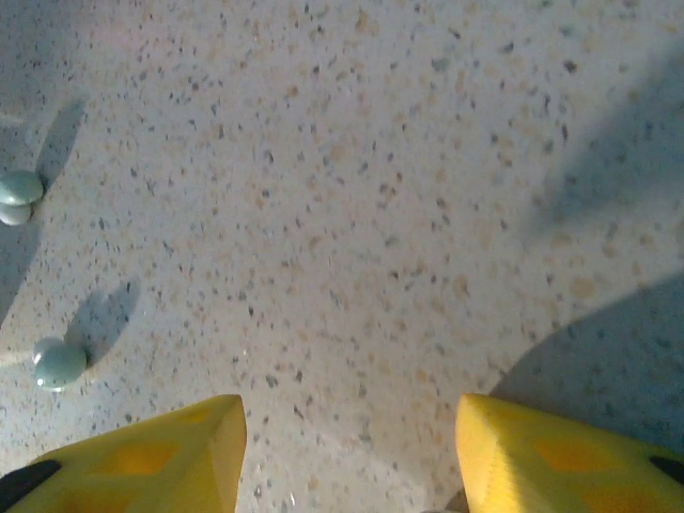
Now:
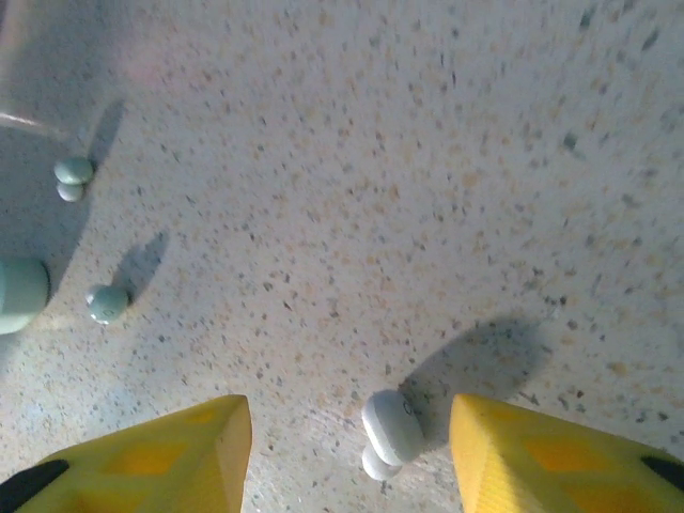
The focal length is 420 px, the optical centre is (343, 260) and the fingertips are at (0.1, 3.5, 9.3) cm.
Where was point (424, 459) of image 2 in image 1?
out of view
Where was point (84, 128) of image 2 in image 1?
[33, 132]
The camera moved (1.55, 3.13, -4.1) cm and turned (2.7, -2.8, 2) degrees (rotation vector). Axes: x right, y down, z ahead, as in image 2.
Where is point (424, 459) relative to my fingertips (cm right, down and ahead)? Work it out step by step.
Match in image 1: out of view, so can't triangulate
Depth ≈ 12.6 cm
Right of the camera = (x − centre x) × depth / focal length = (424 − 343) × 12.6 / 420 = 2.4 cm
Down from the camera = (y − centre y) × depth / focal length = (459 − 260) × 12.6 / 420 = 6.0 cm
From the fingertips = (right, down, depth) − fingertips = (2.4, 6.0, 12.6) − (0.1, 3.5, 9.3) = (2.3, 2.5, 3.3) cm
Between the fingers? no
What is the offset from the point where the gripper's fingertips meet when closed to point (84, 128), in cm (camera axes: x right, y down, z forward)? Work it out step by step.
Match in image 1: (33, 132)
Lens distortion: small
Corrected for the turn = (33, 132) rotated by (-2.7, 2.8, -2) degrees = (63, 167)
Disparity in y = 167 − 128 = 39 px
Pixels from centre = 167 − 260 = -93 px
Depth = (focal length × move down − pixels from centre × move ahead) / disparity = (420 × 3.13 − (-93) × (-4.1)) / 39 = (1314.6 − 381.3) / 39 = 933.3 / 39 = 23.9 cm
Right of the camera ≈ -15.0 cm
Down from the camera ≈ -7.6 cm
From the fingertips = (right, down, depth) − fingertips = (-15.0, -7.6, 23.9) − (0.1, 3.5, 9.3) = (-15.1, -11.1, 14.6) cm
Between the fingers? no
